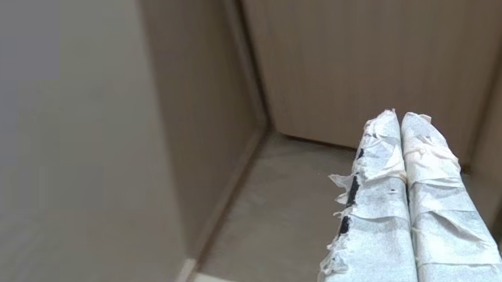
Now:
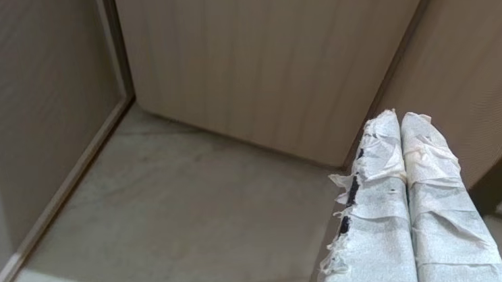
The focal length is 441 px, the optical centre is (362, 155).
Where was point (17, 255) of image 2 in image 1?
[191, 260]
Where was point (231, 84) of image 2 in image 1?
[351, 95]
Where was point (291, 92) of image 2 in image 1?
[406, 94]
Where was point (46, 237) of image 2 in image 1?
[212, 246]
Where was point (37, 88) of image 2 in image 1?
[199, 115]
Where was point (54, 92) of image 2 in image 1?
[211, 119]
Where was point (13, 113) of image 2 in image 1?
[184, 136]
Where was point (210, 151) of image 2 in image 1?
[339, 164]
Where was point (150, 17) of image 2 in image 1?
[279, 44]
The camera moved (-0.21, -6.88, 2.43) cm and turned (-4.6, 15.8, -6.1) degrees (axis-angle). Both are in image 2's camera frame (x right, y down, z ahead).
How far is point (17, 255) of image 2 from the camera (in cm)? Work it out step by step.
Match in image 1: (191, 260)
Lens distortion: small
Corrected for the turn = (191, 260) rotated by (4.6, -15.8, 6.1) degrees = (24, 209)
Shift in y = 209 - 255 = -46 px
Pixels from centre = 209 - 155 = 54 px
Depth = (focal length × move down - pixels from centre × move ahead) / shift = (441 × (-6.88) - 54 × 2.43) / (-46) = (-3034.08 - 131.22) / (-46) = -3165.3 / (-46) = 68.8 cm
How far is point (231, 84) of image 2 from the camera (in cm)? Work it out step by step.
Match in image 1: (351, 95)
Lens distortion: small
Corrected for the turn = (351, 95) rotated by (4.6, -15.8, 6.1) degrees = (233, 47)
Shift in y = 47 - 84 = -37 px
Pixels from centre = 47 - 155 = -108 px
Depth = (focal length × move down - pixels from centre × move ahead) / shift = (441 × (-6.88) - (-108) × 2.43) / (-37) = (-3034.08 - (-262.44)) / (-37) = -2771.64 / (-37) = 74.9 cm
